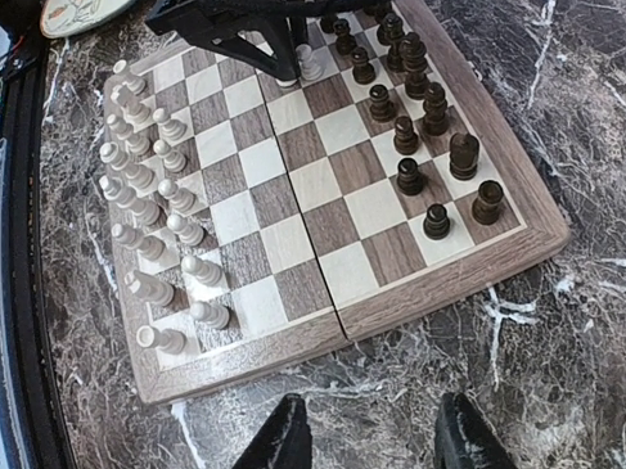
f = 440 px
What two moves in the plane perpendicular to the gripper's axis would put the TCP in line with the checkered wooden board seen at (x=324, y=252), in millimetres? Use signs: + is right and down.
(-28, 57)
